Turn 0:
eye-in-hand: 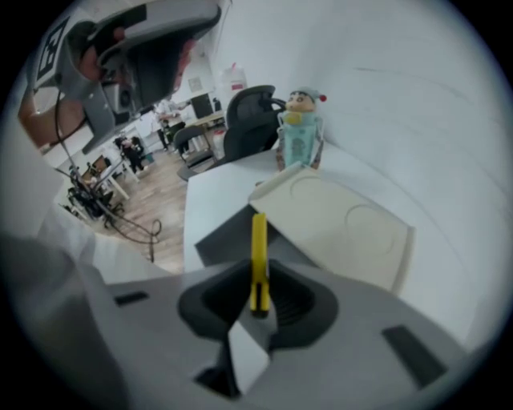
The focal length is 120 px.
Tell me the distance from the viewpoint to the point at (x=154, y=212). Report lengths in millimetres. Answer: 1595 mm.
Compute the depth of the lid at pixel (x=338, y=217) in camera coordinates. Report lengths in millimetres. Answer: 152 mm.
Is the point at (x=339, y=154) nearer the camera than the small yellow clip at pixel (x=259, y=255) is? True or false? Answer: False.
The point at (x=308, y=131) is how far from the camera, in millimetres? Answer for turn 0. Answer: 239 mm.
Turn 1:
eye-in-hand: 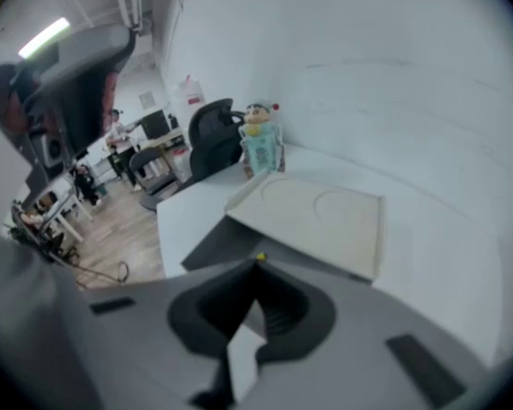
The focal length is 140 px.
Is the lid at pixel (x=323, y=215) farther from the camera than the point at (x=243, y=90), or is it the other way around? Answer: The point at (x=243, y=90).
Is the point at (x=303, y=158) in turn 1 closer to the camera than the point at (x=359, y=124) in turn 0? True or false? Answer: False.
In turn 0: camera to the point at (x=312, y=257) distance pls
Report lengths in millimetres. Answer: 125 mm.
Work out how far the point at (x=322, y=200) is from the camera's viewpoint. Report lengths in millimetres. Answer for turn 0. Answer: 178 mm.
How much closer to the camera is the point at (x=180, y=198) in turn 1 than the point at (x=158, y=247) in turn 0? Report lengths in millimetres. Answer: 725 mm.
